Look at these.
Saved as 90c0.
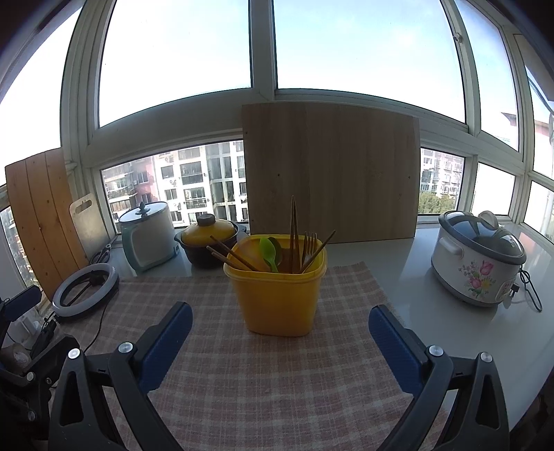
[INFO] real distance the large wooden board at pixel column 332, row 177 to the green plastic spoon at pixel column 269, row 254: 0.330 metres
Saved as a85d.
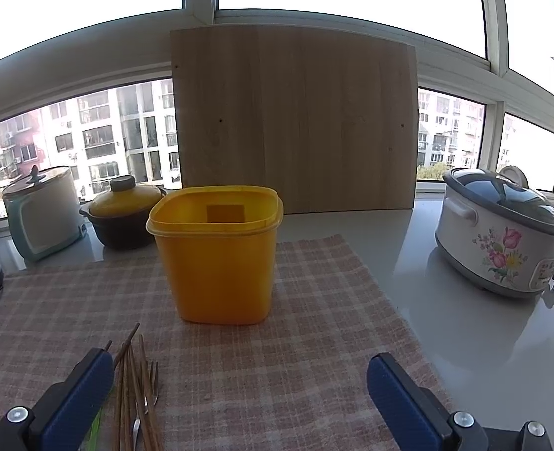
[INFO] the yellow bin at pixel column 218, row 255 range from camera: 0.303 metres
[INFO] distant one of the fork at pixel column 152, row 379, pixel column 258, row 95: pixel column 258, row 95
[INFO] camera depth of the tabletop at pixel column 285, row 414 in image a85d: 0.250 metres
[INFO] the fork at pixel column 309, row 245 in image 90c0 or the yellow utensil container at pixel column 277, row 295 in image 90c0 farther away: the fork
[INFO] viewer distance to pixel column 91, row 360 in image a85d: 0.081 metres
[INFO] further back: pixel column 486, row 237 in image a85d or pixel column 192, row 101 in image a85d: pixel column 192, row 101 in image a85d
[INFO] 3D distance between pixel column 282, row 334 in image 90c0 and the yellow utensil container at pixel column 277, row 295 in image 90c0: 0.100 metres
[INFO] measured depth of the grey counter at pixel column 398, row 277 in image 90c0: 0.458 metres
